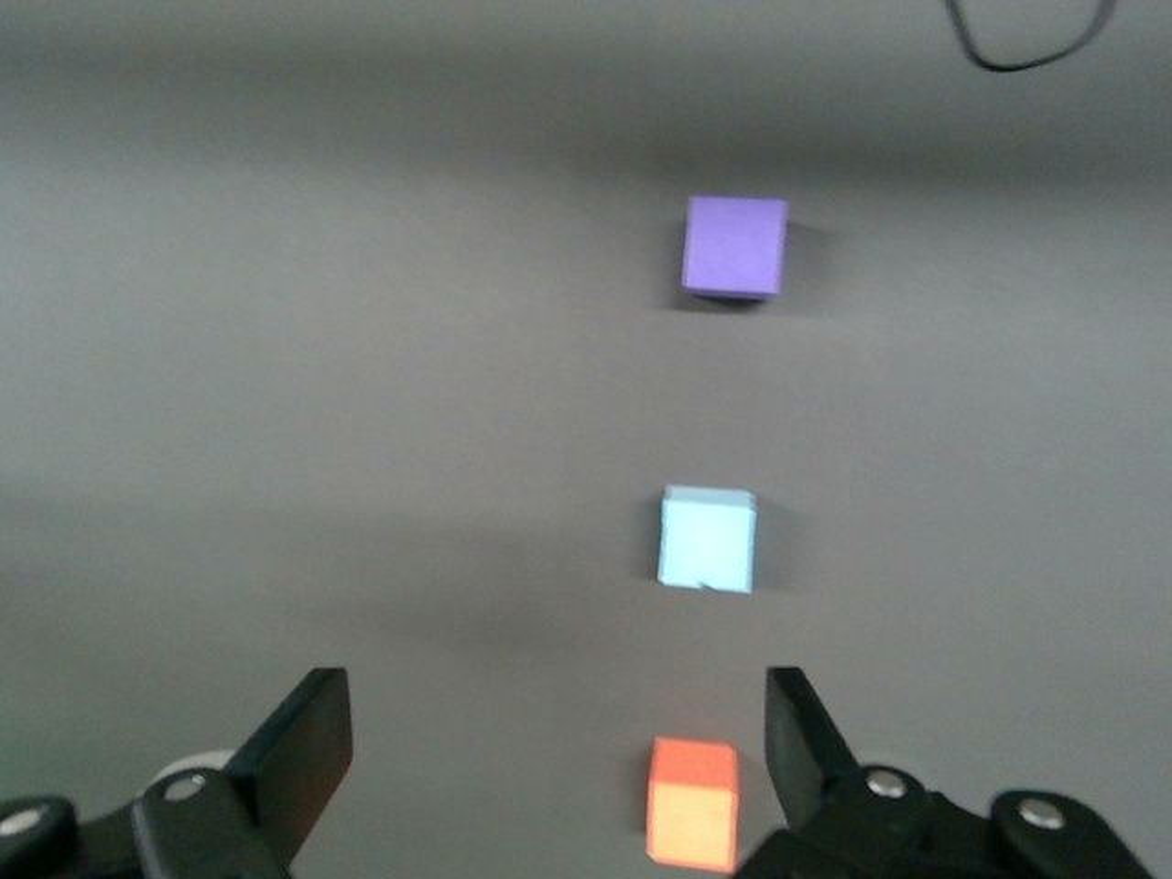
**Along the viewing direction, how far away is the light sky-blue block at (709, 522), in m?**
About 0.49 meters from the camera.

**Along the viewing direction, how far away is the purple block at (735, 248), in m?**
About 0.47 meters from the camera.

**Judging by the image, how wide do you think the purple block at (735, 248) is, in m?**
0.06 meters, roughly.

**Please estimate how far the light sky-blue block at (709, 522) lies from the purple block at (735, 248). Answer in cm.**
Looks like 18 centimeters.

